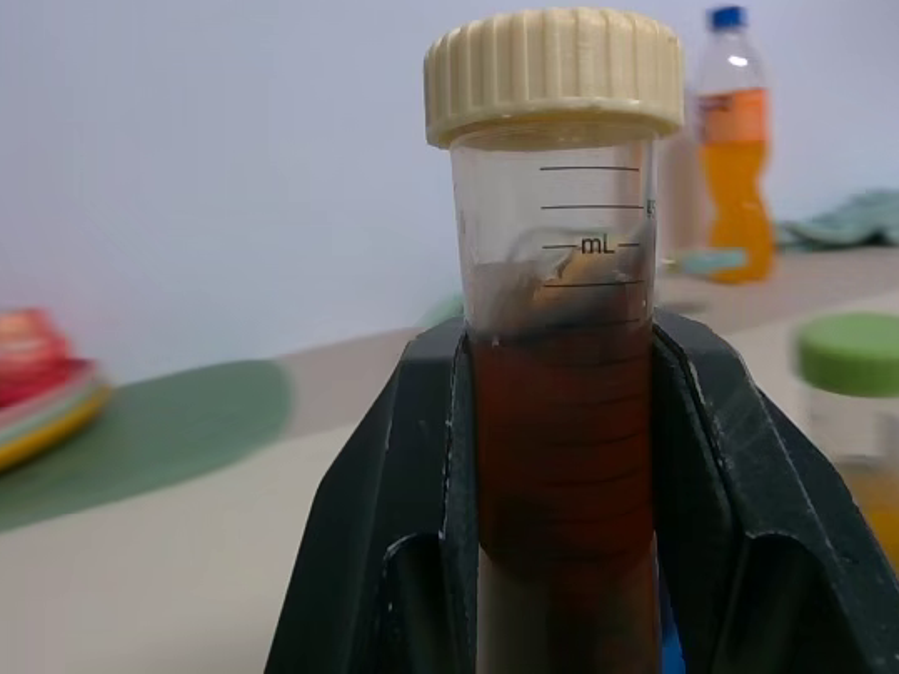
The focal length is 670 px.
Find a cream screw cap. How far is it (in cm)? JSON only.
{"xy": [534, 64], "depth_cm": 7.1}
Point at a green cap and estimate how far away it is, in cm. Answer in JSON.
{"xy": [876, 356], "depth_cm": 16.1}
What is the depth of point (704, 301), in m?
0.58
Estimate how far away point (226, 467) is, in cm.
40.9
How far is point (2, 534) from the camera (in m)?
0.36
